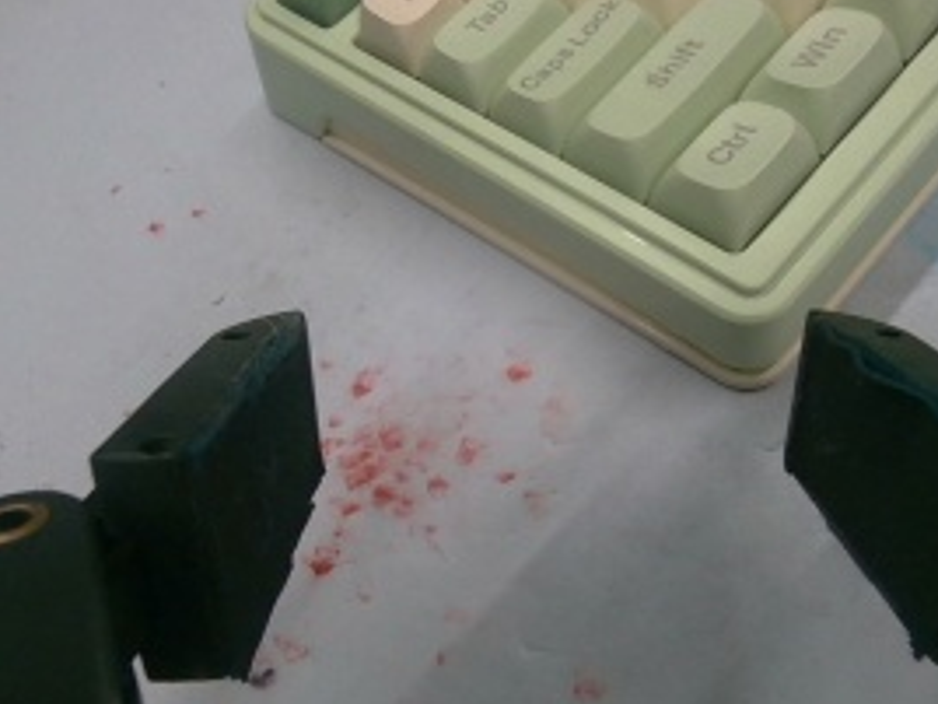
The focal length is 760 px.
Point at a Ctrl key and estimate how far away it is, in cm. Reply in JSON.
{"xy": [747, 159], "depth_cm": 11.7}
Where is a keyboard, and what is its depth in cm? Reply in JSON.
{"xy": [691, 141], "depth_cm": 12.6}
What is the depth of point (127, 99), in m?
0.220
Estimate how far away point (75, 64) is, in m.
0.237
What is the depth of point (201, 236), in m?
0.186
